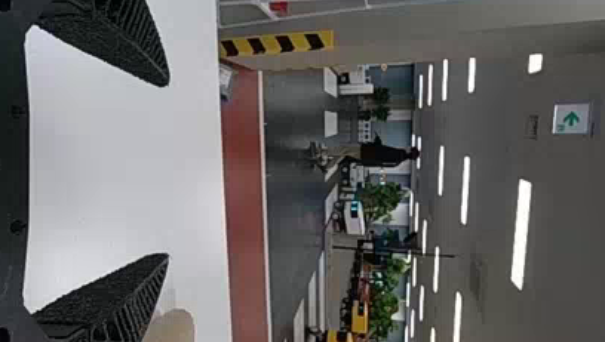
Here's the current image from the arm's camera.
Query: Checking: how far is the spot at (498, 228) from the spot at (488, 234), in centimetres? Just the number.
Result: 42.4
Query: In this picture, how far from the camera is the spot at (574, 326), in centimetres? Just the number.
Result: 270.3
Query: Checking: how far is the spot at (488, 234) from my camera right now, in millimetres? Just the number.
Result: 4820
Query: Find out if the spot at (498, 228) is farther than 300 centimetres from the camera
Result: Yep
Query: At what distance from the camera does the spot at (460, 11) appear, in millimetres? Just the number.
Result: 1741
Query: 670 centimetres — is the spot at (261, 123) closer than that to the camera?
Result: Yep
